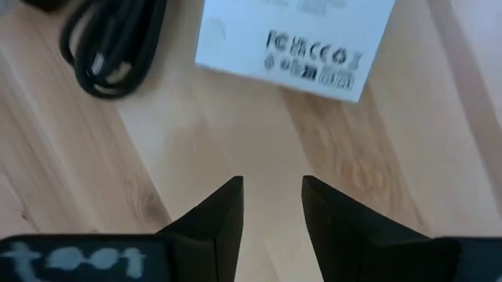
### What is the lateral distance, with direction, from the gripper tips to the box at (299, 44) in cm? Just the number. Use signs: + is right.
1.1

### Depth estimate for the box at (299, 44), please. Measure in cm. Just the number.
11.8

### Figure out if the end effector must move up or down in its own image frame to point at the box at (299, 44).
up

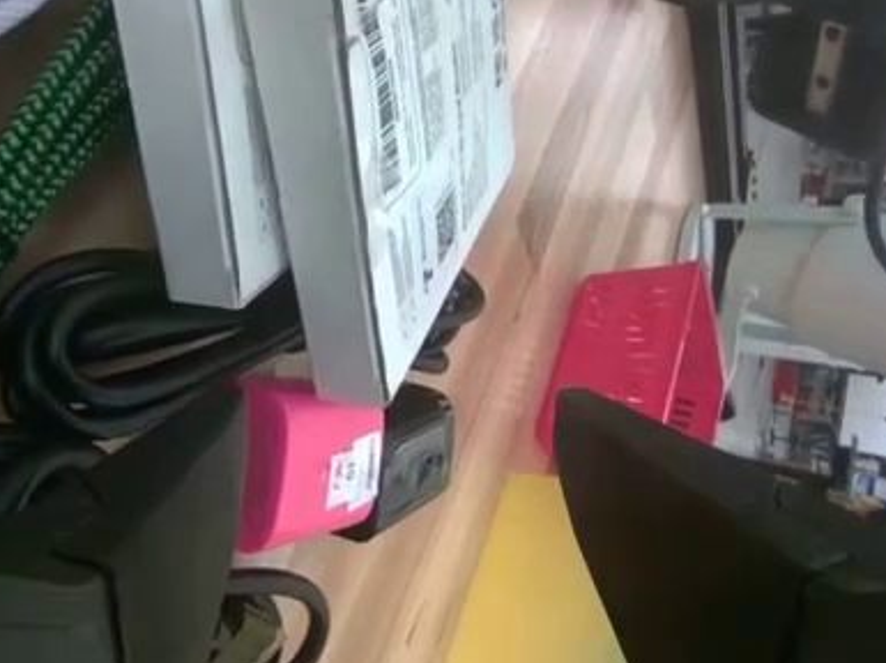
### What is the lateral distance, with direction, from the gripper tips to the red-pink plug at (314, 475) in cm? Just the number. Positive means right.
-1.5

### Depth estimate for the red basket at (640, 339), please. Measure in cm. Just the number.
34.4

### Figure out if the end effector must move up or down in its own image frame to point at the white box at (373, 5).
up

